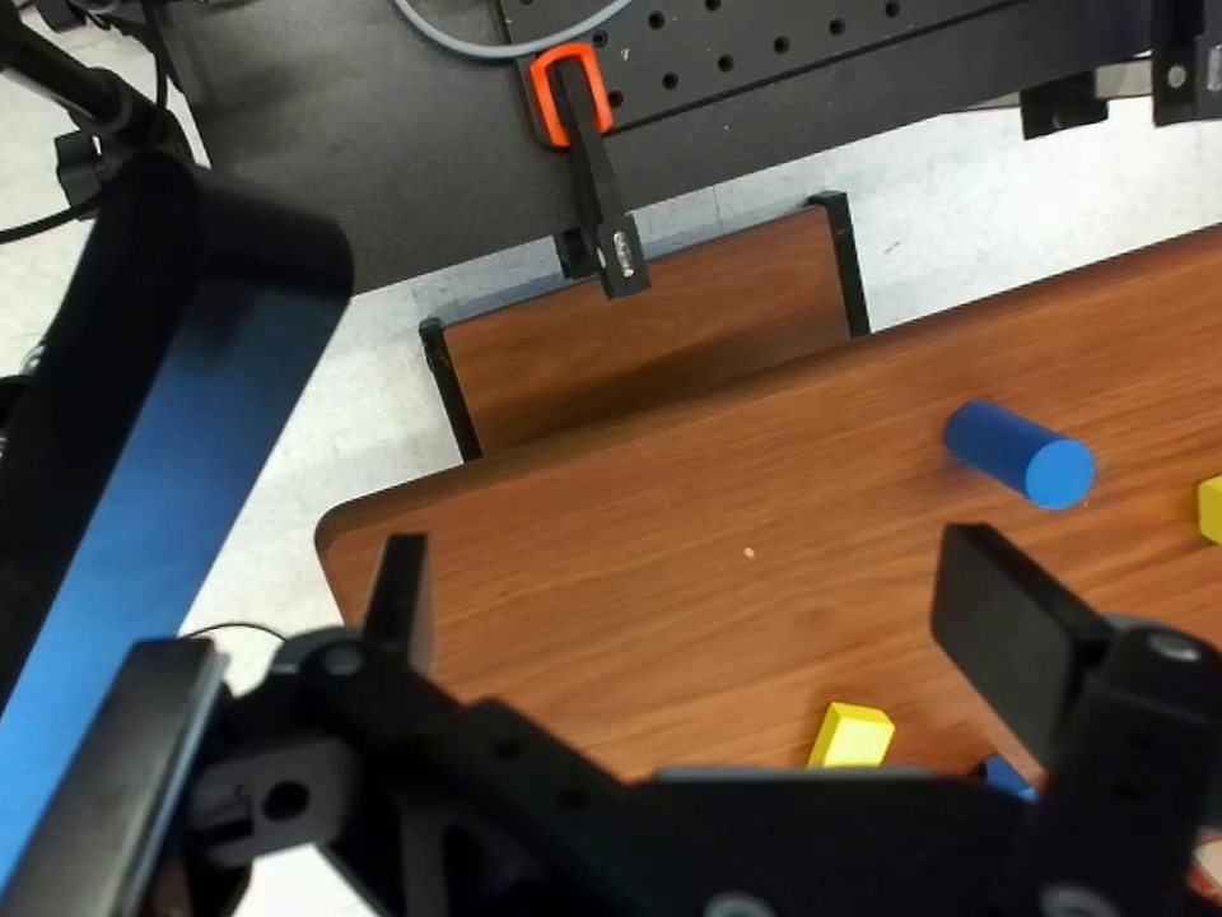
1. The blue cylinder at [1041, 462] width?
1.1 in
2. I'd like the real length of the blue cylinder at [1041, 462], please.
2.8 in
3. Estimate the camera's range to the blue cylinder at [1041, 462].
15.1 in
